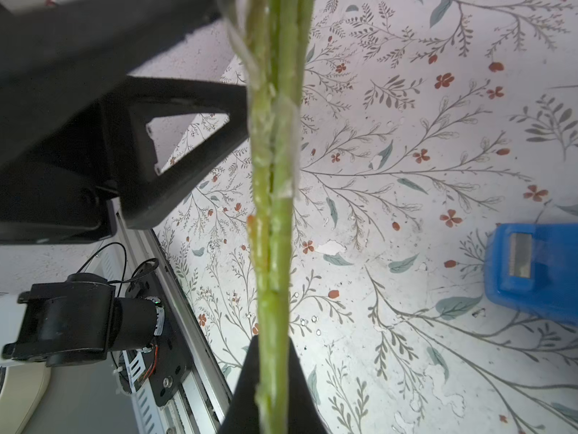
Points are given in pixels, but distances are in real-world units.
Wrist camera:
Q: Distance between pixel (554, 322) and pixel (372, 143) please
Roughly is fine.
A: The segment joining pixel (554, 322) and pixel (372, 143) has a length of 191 millimeters.
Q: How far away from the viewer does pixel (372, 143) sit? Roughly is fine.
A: The distance from the camera to pixel (372, 143) is 275 millimeters.
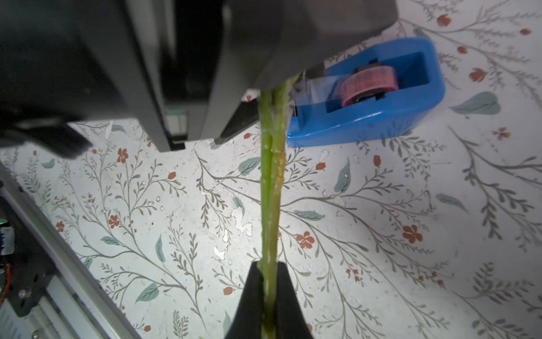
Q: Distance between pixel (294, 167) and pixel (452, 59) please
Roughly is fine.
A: The segment joining pixel (294, 167) and pixel (452, 59) has a length of 165 millimeters.
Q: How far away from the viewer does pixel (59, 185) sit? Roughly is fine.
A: The distance from the camera to pixel (59, 185) is 269 millimeters.
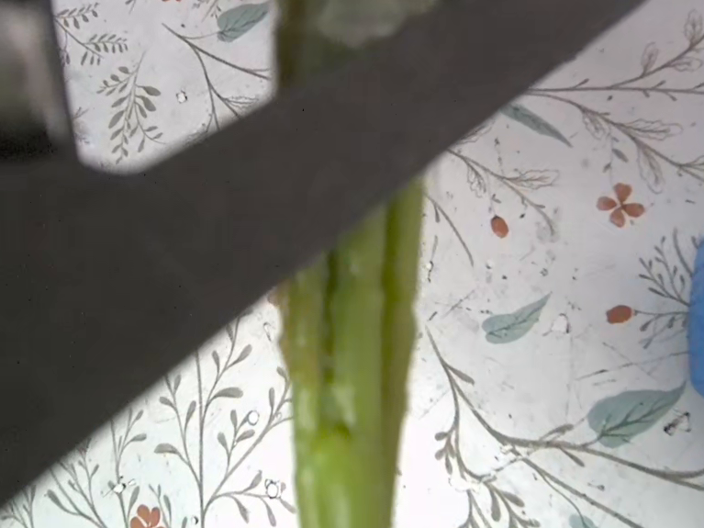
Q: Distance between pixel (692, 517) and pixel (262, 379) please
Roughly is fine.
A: The segment joining pixel (692, 517) and pixel (262, 379) has a length of 154 millimeters.
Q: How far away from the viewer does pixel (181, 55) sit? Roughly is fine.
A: The distance from the camera to pixel (181, 55) is 300 millimeters.
